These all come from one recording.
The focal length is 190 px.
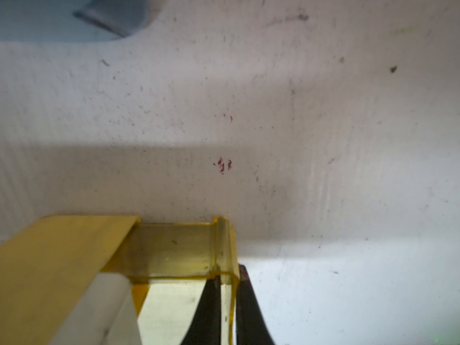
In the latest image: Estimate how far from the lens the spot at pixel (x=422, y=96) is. 0.087 metres
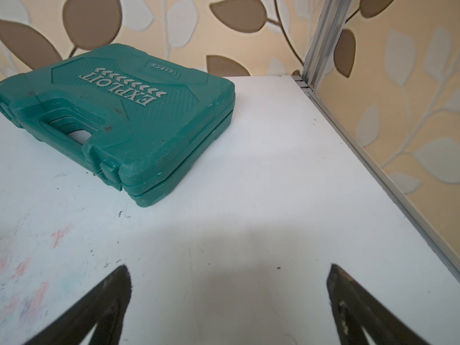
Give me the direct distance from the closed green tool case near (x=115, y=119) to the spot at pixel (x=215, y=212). 0.135 metres
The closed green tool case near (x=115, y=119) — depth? 0.193 metres
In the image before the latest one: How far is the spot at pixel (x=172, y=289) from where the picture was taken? 0.117 metres
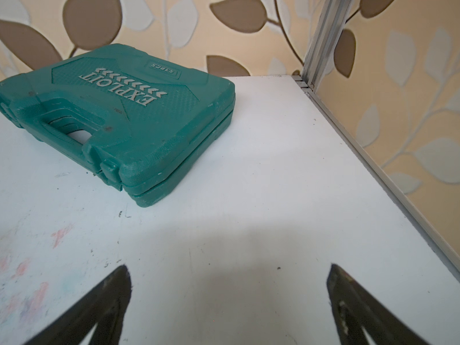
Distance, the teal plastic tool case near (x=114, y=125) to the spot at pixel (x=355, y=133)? 0.354 metres
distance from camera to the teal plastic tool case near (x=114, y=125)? 0.188 metres
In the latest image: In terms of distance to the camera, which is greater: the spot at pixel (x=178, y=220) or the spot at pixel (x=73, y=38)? the spot at pixel (x=73, y=38)
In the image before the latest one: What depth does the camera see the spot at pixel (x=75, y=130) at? 0.242 metres
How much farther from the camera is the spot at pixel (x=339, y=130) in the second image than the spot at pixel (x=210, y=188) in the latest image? 0.128 metres
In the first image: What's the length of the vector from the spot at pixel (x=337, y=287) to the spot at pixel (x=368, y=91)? 0.107 metres
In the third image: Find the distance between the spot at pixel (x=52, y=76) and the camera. 0.233 metres
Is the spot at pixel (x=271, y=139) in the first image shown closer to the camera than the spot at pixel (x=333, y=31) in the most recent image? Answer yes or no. yes
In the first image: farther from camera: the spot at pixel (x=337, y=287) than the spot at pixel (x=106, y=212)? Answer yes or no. yes
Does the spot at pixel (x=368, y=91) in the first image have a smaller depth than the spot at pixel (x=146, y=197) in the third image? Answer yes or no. yes
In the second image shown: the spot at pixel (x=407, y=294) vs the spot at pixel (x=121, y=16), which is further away the spot at pixel (x=121, y=16)
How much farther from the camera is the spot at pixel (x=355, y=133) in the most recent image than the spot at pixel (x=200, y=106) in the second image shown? 0.106 metres
